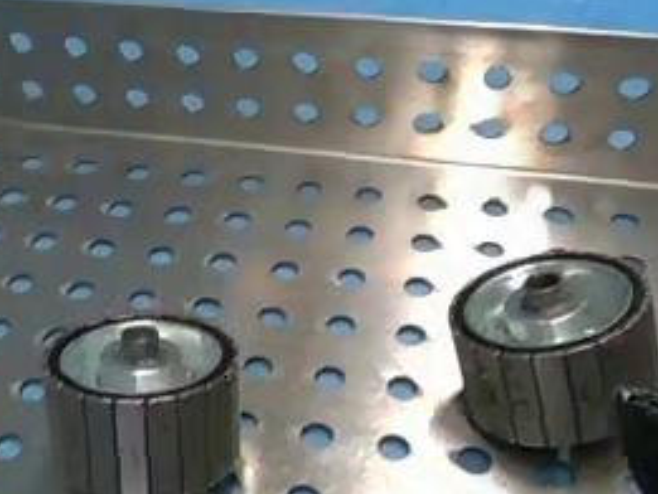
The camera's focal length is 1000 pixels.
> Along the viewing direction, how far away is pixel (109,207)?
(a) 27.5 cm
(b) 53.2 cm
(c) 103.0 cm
(a) 27.5 cm
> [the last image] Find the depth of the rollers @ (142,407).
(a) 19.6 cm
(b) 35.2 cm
(a) 19.6 cm
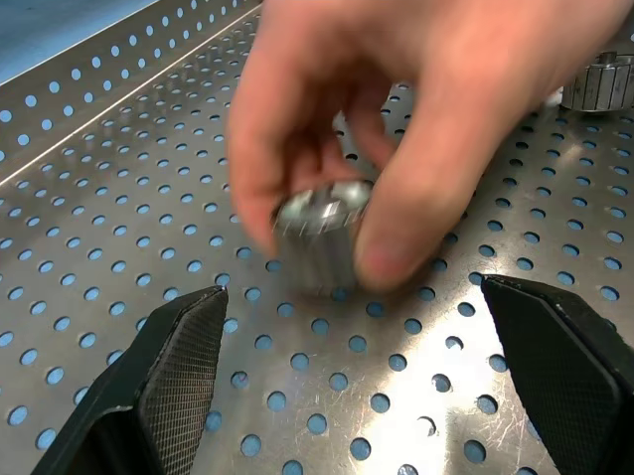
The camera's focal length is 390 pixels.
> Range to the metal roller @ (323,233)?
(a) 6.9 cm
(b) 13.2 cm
(b) 13.2 cm
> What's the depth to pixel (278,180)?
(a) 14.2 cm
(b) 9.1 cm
(a) 14.2 cm
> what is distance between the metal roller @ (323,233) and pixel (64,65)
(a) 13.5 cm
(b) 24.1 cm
(b) 24.1 cm
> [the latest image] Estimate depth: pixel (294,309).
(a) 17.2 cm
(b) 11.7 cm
(a) 17.2 cm
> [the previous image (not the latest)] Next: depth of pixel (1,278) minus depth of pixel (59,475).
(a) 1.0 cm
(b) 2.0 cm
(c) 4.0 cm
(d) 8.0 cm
(c) 4.0 cm
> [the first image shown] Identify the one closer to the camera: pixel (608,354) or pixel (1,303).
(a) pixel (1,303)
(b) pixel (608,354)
(b) pixel (608,354)
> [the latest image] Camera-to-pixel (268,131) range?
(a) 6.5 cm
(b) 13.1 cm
(b) 13.1 cm
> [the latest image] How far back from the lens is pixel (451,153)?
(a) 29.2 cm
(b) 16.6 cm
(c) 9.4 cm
(c) 9.4 cm
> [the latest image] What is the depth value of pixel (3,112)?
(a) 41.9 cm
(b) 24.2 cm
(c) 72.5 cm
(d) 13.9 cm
(b) 24.2 cm
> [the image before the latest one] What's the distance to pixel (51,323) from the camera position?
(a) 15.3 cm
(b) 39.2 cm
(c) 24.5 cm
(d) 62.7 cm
(c) 24.5 cm
